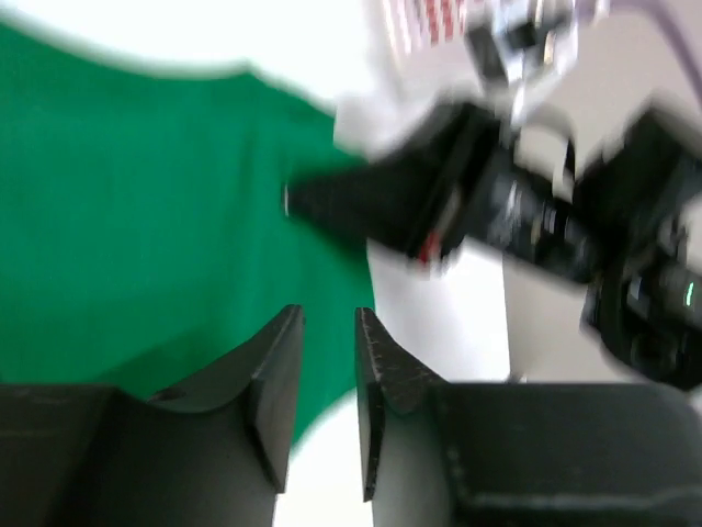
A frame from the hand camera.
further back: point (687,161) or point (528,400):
Point (687,161)
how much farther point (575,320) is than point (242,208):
15.8 inches
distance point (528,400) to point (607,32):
25.0 inches
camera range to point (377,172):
10.1 inches
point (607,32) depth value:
20.0 inches
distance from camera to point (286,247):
10.7 inches
